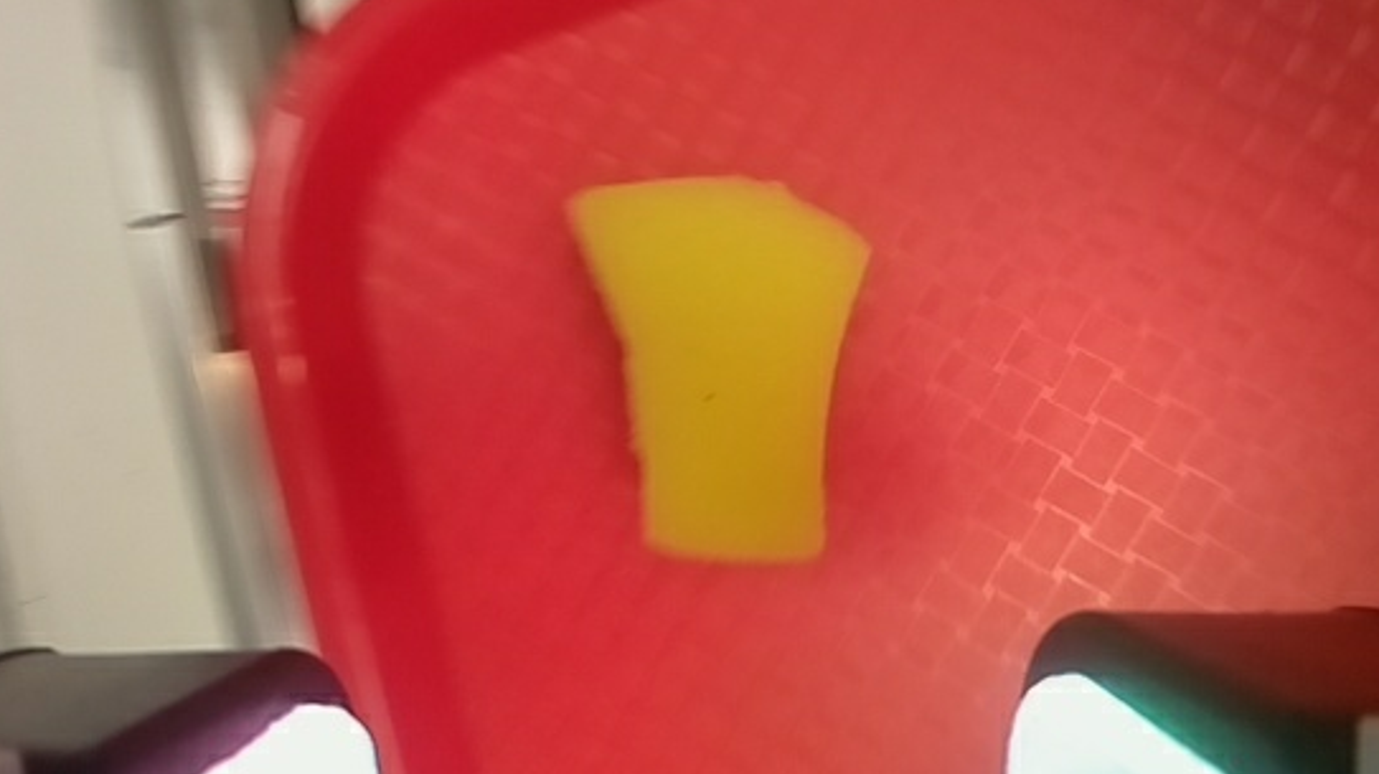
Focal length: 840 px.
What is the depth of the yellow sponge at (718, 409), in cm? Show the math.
Physical span ≈ 7.7 cm
Edge pixels: (718, 176), (718, 562)
Span in the image = 562 - 176 = 386 px
Depth = focal length × physical span / span in the image = 840 × 7.7 / 386 = 16.8 cm
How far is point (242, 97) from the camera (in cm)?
18.6
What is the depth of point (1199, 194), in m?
0.156
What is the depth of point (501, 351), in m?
0.175
